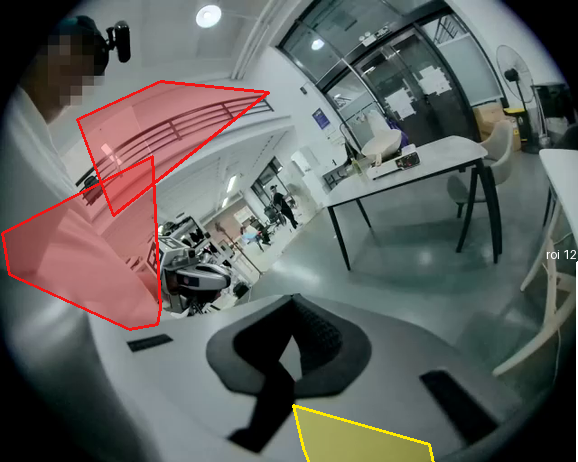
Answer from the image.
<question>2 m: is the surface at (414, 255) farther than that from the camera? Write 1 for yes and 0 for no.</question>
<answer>0</answer>
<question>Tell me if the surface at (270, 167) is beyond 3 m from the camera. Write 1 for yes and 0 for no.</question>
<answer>1</answer>
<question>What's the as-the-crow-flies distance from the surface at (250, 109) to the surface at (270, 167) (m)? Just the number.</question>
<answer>2.07</answer>
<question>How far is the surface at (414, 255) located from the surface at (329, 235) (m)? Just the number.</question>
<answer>1.46</answer>
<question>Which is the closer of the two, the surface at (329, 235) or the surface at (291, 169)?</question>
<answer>surface at (329, 235)</answer>
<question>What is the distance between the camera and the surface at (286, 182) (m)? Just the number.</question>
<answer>4.32</answer>
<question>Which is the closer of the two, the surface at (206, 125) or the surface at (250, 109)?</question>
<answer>surface at (206, 125)</answer>
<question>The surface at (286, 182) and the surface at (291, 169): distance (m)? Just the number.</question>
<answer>0.55</answer>
